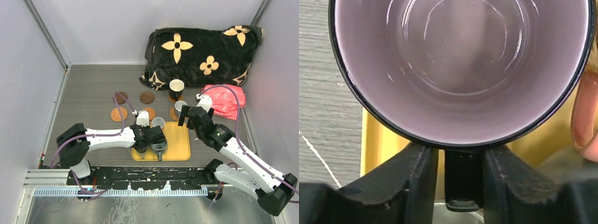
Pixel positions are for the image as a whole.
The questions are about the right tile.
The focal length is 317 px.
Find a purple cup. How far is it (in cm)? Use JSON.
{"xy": [462, 17], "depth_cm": 14.0}
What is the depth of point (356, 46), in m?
0.11
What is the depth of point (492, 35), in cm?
14.1
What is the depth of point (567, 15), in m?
0.11
